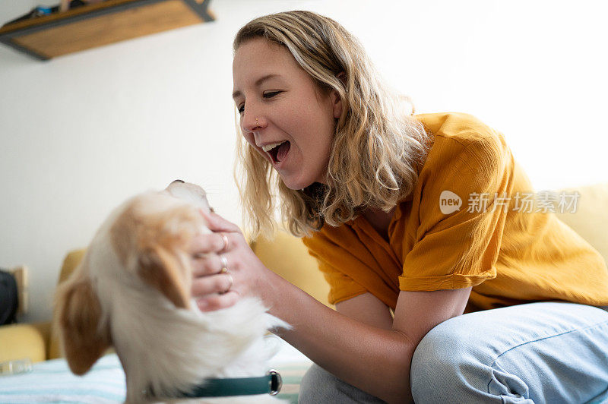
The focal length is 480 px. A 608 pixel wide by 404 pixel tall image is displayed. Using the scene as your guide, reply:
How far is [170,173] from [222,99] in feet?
1.59

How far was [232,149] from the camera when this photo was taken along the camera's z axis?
8.19 ft

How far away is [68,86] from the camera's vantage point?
275 cm

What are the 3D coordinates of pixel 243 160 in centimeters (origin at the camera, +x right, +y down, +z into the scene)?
(-16, -11, 131)

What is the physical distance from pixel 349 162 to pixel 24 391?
1159 millimetres

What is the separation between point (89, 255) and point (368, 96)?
25.8 inches

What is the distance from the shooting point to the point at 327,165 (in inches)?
42.8

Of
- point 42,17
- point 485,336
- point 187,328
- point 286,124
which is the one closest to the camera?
point 187,328

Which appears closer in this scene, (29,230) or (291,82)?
(291,82)

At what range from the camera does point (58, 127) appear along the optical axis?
108 inches

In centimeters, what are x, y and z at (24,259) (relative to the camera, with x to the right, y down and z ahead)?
(-158, 33, 274)

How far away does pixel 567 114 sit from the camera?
211 centimetres

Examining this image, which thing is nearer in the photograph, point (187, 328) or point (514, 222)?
point (187, 328)

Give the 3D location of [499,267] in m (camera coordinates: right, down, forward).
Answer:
(0.42, 0.14, 1.04)

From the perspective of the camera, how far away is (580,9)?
6.97 feet

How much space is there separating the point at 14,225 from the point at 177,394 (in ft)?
8.55

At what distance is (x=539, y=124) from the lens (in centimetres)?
214

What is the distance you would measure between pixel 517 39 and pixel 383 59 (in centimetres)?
60

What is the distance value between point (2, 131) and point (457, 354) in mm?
2893

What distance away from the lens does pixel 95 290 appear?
0.64 meters

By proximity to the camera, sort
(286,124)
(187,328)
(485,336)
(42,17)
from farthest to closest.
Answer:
1. (42,17)
2. (286,124)
3. (485,336)
4. (187,328)

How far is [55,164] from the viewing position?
2.74 meters

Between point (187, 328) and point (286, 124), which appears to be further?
point (286, 124)
